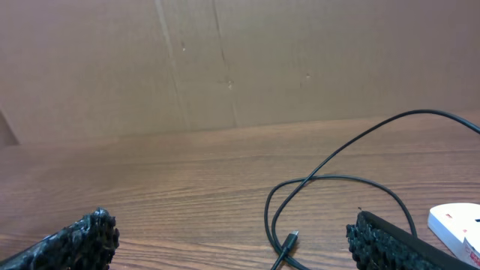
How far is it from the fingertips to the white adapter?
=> 29.9 cm
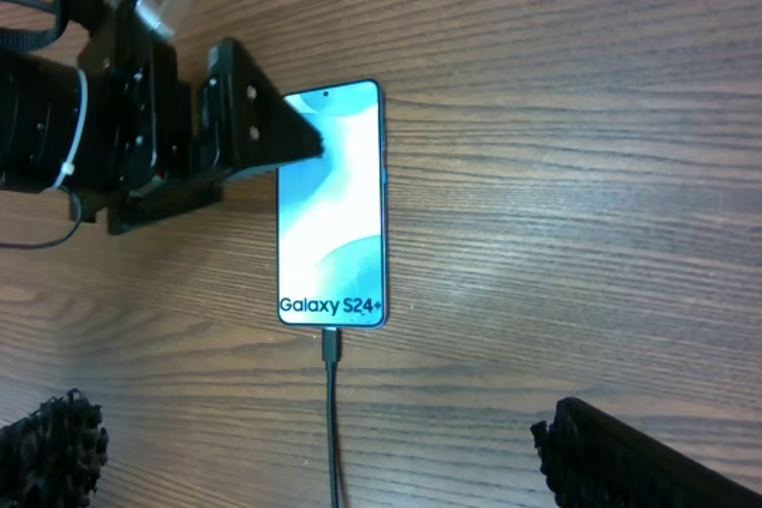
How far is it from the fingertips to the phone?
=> 22.1 cm
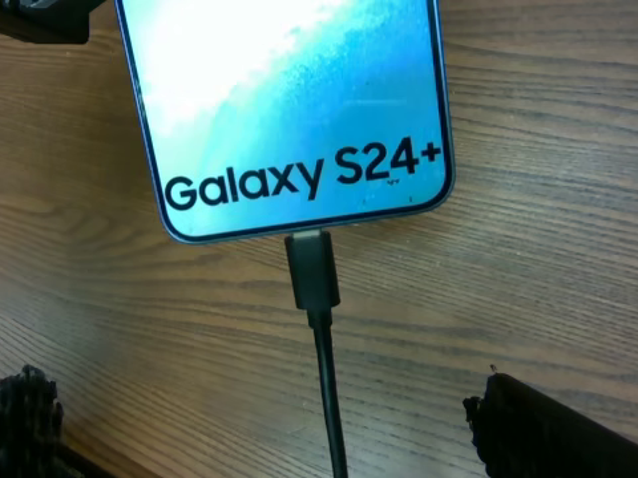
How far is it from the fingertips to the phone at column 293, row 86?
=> 7.1 cm
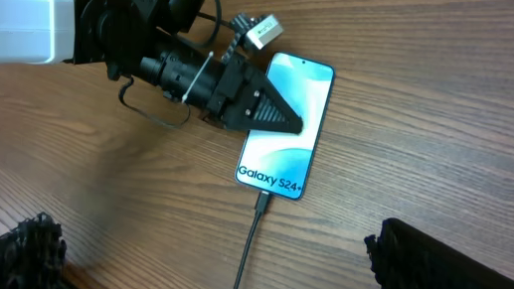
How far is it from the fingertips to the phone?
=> 27.3 cm
